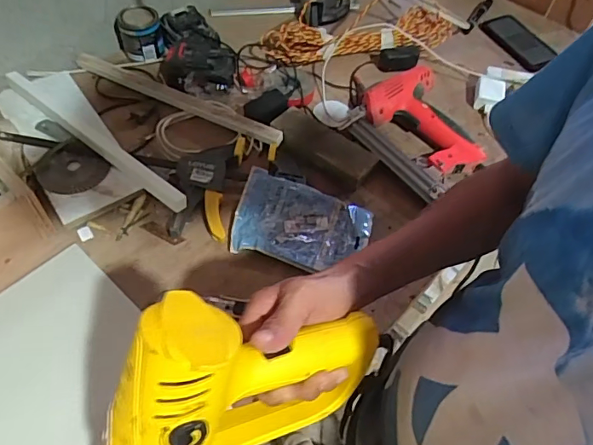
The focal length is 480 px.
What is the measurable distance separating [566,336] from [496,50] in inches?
32.51

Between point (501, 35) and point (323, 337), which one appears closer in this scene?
point (323, 337)

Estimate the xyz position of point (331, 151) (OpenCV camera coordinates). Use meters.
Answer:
(0.055, -0.110, 0.742)

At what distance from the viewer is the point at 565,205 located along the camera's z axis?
0.862ft

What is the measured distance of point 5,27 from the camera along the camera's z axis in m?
0.74

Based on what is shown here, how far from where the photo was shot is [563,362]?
237mm

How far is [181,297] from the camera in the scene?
349 mm

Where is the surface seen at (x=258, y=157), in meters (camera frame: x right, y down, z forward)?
(-0.060, -0.104, 0.763)

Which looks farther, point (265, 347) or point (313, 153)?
point (313, 153)

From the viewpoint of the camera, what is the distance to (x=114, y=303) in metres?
0.60

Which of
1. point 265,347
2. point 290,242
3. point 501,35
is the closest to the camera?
point 265,347

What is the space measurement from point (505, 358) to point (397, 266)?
157mm

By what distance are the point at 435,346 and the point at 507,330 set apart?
0.365 feet

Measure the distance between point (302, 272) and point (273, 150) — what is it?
0.21 metres

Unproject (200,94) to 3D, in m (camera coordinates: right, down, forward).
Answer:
(-0.158, -0.211, 0.787)

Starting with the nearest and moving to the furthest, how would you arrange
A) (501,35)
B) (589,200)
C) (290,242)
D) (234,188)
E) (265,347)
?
1. (589,200)
2. (265,347)
3. (290,242)
4. (234,188)
5. (501,35)

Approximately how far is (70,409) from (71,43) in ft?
1.98

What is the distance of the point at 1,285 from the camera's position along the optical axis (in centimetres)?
64.3

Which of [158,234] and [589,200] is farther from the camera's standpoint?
[158,234]

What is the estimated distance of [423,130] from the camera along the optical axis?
0.78m

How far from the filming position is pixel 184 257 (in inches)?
25.74

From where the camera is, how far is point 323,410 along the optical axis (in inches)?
16.34

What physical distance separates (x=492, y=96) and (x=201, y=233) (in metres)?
0.55
